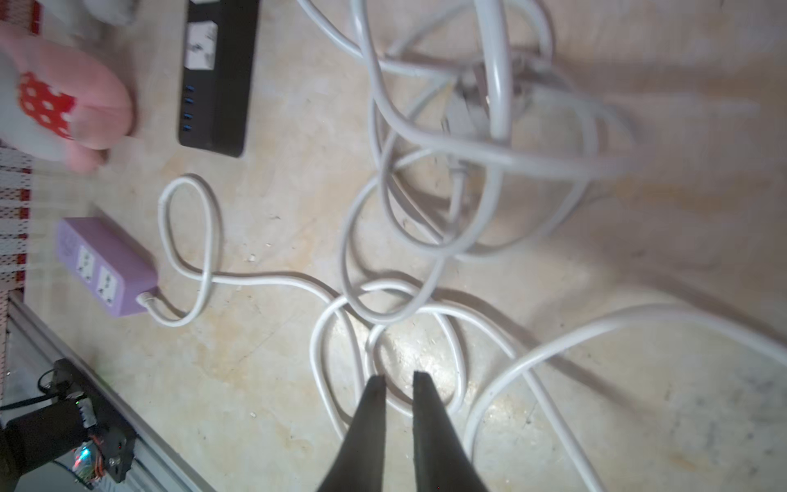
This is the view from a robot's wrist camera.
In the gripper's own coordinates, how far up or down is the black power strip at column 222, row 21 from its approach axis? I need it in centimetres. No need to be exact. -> up by 14 centimetres
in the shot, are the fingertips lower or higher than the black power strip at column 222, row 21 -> lower
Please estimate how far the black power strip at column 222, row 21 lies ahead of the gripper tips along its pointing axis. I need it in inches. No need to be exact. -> around 8 inches
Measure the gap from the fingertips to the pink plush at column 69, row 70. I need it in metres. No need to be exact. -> around 0.43 metres
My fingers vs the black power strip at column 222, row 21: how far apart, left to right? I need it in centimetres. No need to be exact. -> left by 14 centimetres
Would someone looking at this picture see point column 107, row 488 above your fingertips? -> no
